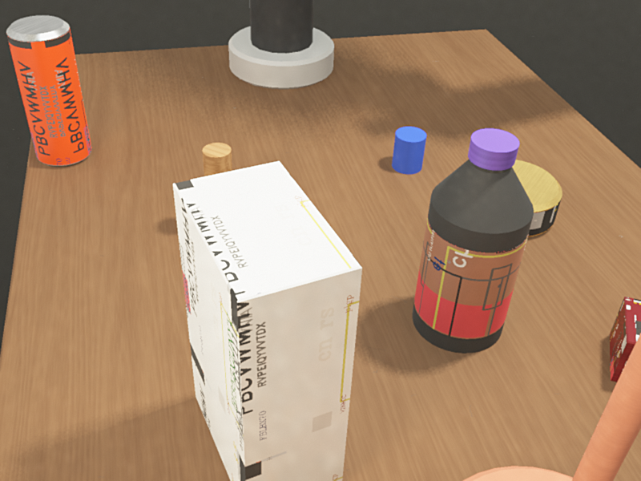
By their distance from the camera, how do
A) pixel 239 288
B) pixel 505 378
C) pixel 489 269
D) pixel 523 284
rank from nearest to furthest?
pixel 239 288 → pixel 489 269 → pixel 505 378 → pixel 523 284

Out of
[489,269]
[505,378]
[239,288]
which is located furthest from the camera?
[505,378]

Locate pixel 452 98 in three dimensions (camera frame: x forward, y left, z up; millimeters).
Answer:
(845, -156, 169)

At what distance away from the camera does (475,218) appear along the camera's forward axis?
1.483 ft

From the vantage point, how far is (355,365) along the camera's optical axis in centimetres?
50.5

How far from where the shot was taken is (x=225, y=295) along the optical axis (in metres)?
0.320

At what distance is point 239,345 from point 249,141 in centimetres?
45.6

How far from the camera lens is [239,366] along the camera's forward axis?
32.8 cm

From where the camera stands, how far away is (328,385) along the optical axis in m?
0.365

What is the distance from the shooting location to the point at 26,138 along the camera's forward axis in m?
2.475

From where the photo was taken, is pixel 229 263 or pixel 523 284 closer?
pixel 229 263

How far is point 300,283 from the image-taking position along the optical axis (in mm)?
314

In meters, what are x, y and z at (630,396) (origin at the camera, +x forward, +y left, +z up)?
(0.276, -0.120, -0.060)

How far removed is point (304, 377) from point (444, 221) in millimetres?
162

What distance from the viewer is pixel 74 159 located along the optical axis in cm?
69.2

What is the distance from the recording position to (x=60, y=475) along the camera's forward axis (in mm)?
427

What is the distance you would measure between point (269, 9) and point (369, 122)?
6.93 inches

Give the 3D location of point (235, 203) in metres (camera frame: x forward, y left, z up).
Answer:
(0.360, 0.043, 0.019)

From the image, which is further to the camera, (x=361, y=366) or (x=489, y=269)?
(x=361, y=366)

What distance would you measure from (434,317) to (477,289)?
0.044m

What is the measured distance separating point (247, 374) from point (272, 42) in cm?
58.4

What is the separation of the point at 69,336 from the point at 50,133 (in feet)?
0.778

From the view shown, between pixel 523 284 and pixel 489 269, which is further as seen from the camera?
pixel 523 284
